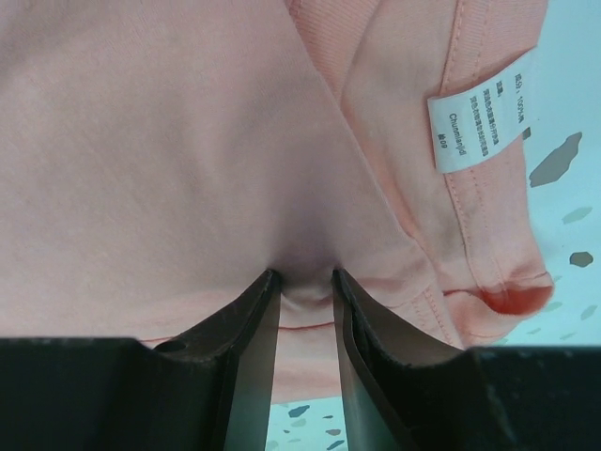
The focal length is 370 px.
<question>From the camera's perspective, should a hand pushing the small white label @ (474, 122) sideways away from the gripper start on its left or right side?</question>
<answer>left</answer>
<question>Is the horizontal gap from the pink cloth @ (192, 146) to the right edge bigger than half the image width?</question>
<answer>yes</answer>
